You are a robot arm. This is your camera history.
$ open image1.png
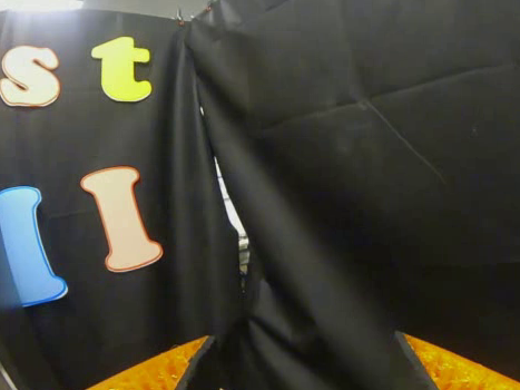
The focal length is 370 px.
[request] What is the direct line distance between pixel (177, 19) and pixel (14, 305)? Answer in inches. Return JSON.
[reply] {"result_in": 47.1}
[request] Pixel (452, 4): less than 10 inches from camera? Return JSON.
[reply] {"result": false}
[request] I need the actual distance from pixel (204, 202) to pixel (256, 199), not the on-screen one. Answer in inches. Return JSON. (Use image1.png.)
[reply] {"result_in": 7.3}
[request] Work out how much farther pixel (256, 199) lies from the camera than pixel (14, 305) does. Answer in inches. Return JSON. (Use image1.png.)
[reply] {"result_in": 18.1}
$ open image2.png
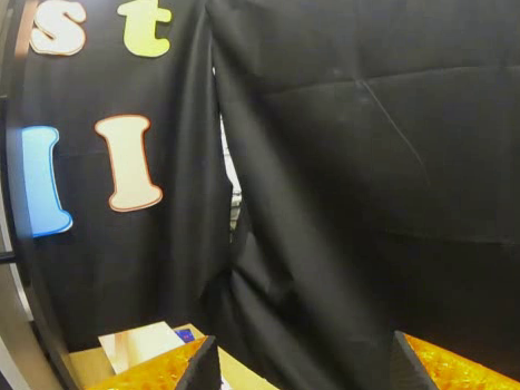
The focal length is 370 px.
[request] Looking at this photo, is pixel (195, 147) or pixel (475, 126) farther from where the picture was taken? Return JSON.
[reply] {"result": "pixel (195, 147)"}
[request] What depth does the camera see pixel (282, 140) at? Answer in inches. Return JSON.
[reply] {"result_in": 37.8}
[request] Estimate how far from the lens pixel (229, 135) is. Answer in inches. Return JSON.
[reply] {"result_in": 43.5}
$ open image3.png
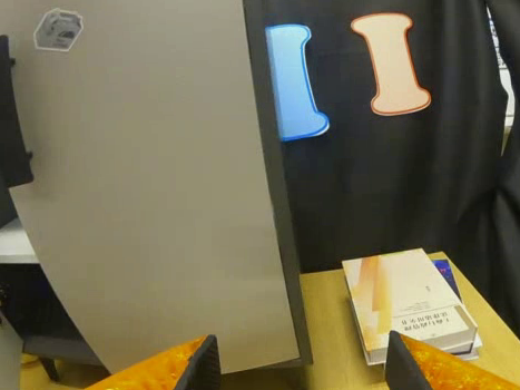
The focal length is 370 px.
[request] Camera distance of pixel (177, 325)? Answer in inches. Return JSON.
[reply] {"result_in": 15.4}
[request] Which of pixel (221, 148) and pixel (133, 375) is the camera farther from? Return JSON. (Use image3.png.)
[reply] {"result": "pixel (221, 148)"}
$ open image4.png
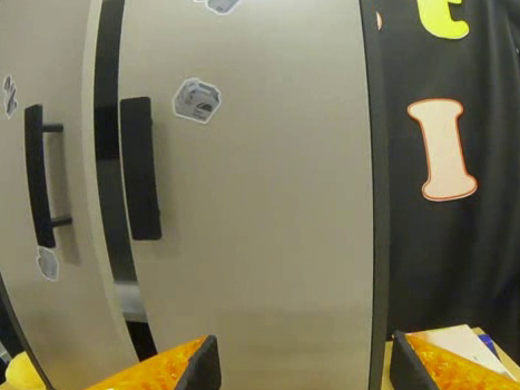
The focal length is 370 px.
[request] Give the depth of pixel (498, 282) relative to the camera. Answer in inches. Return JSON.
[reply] {"result_in": 32.1}
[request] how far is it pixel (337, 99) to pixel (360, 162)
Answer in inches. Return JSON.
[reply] {"result_in": 2.8}
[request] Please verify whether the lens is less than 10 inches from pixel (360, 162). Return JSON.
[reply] {"result": false}
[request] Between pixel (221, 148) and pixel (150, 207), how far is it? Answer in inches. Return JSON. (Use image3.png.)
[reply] {"result_in": 3.8}
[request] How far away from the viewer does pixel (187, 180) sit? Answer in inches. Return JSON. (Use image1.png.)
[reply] {"result_in": 40.8}
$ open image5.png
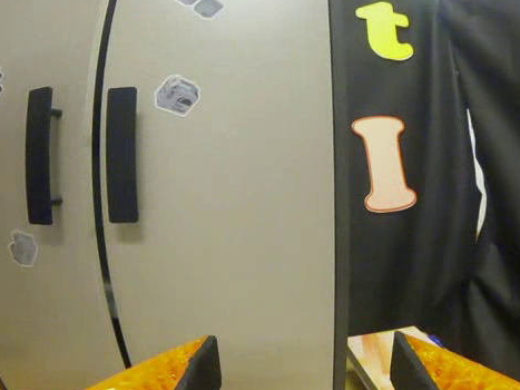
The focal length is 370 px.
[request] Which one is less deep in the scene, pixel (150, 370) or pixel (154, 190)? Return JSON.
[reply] {"result": "pixel (150, 370)"}
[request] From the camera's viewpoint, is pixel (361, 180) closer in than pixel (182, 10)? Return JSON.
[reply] {"result": false}
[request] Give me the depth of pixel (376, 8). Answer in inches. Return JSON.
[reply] {"result_in": 40.1}
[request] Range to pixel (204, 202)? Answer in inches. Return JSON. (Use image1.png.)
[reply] {"result_in": 40.8}
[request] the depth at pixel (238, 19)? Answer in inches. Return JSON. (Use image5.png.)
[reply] {"result_in": 12.9}
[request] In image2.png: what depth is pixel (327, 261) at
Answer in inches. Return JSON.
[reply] {"result_in": 35.2}
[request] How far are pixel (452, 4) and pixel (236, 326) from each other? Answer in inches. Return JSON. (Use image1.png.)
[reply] {"result_in": 42.6}
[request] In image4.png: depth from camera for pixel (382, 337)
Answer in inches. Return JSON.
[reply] {"result_in": 13.9}
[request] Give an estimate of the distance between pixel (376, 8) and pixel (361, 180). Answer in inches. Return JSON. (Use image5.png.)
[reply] {"result_in": 28.2}
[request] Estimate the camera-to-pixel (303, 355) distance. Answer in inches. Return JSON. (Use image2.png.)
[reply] {"result_in": 39.8}
